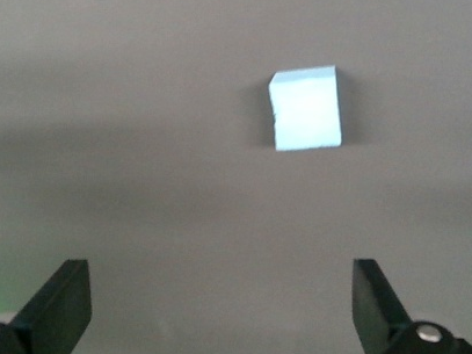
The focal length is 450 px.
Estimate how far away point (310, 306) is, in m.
0.513
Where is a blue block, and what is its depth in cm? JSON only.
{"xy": [304, 102], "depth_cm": 39.0}
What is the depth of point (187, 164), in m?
0.486
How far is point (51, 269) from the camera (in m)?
0.550
